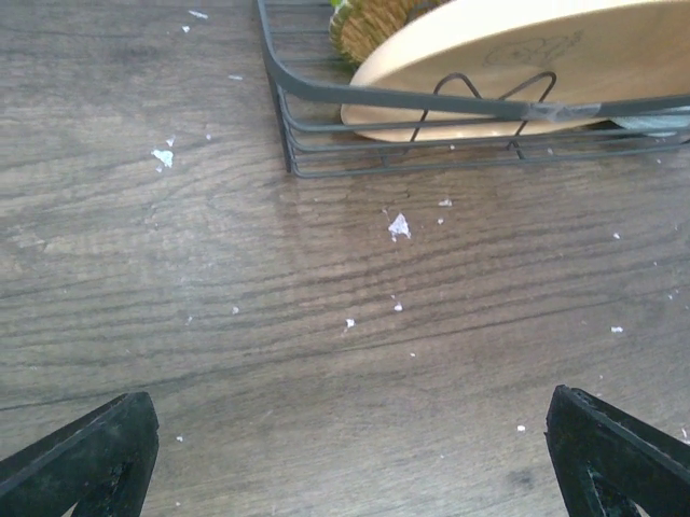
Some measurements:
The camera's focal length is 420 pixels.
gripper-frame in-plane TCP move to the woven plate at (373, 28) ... right 1.5 centimetres, up 9.5 centimetres
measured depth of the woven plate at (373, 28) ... 27.0 centimetres
